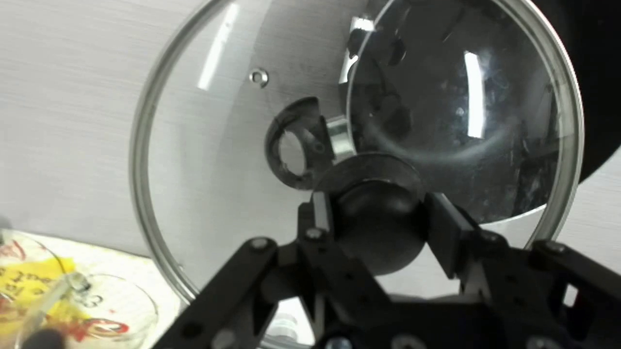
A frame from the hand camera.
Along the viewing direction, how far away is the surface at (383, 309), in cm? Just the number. 8
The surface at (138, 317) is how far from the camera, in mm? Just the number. 515
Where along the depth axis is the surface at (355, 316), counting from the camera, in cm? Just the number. 8
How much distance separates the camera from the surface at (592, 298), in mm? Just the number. 103
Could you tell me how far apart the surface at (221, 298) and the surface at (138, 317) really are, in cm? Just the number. 51
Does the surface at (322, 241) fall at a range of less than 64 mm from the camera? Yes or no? No.
